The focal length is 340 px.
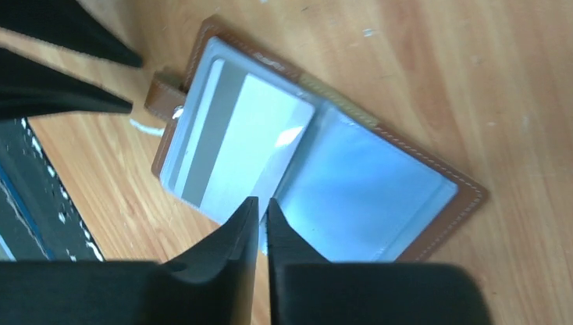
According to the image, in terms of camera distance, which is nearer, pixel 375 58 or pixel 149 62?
pixel 375 58

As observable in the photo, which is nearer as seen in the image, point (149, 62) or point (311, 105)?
point (311, 105)

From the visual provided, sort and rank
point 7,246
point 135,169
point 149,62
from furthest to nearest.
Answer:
point 7,246 > point 135,169 > point 149,62

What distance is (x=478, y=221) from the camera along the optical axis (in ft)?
0.52

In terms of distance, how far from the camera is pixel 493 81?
138 mm

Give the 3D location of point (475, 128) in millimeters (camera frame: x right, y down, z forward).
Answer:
(81, -15, 147)

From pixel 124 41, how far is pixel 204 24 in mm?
57

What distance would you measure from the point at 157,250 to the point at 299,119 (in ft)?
0.52

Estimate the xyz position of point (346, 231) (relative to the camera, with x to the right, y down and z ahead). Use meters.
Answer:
(0.031, 0.036, 0.175)

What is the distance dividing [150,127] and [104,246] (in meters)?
0.12

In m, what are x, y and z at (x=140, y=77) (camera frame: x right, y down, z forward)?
(-0.088, -0.051, 0.198)

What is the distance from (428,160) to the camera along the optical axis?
15.7 centimetres

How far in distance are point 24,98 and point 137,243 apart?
0.453 feet

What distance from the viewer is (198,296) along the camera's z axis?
45 millimetres

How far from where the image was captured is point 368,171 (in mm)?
162

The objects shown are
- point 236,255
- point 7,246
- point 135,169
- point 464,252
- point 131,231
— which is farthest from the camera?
point 7,246

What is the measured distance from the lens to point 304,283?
1.28 inches

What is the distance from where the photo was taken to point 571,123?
5.31 inches

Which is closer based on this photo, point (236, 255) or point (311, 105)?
point (236, 255)

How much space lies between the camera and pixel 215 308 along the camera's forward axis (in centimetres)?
5.1

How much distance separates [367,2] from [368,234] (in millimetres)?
110

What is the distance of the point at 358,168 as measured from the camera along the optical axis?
6.38 inches

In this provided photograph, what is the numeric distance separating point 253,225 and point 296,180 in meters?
0.06
